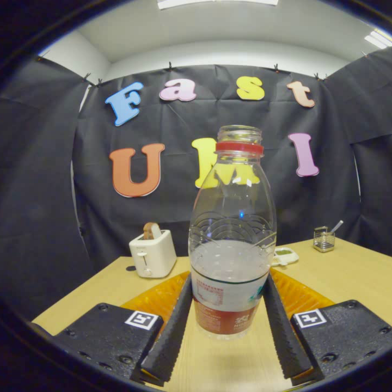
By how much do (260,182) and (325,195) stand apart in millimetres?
1048

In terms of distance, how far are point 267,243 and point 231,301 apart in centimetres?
5.3

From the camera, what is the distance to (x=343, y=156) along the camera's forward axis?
0.859 metres

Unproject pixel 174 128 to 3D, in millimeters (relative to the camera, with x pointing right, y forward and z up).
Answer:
(-129, 928, 427)

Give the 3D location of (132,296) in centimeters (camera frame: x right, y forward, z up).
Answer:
(-22.3, 46.3, -35.9)

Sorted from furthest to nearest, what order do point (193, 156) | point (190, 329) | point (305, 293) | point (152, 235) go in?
1. point (193, 156)
2. point (152, 235)
3. point (190, 329)
4. point (305, 293)

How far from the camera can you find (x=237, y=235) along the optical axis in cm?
9.6

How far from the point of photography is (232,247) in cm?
9.6

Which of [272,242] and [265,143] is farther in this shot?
[265,143]

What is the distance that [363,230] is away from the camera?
2.564ft

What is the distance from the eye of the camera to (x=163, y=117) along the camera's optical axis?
0.941 meters

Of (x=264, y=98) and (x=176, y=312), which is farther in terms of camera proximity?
(x=264, y=98)

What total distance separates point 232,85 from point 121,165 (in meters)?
0.904

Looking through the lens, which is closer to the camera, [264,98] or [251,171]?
[251,171]

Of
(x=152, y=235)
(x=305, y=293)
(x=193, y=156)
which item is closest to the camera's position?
(x=305, y=293)

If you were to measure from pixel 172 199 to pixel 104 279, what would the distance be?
53.0 centimetres

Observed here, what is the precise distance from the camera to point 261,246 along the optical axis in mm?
97

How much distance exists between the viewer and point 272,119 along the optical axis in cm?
92.0

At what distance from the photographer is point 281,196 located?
857 mm

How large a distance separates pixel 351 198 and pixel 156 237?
1.181 metres

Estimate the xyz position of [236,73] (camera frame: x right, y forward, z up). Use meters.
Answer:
(0.237, 0.974, 1.024)

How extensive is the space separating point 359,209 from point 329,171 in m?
0.398

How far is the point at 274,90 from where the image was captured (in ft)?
3.113
